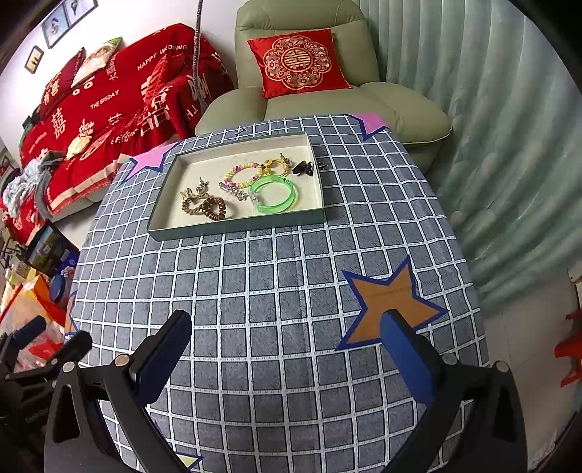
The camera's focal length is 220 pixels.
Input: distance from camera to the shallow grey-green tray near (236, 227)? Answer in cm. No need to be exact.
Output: about 33 centimeters
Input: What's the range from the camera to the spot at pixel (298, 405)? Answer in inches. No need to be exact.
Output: about 8 inches
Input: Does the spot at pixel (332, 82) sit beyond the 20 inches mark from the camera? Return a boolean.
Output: true
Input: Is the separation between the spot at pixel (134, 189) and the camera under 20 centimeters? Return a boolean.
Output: false
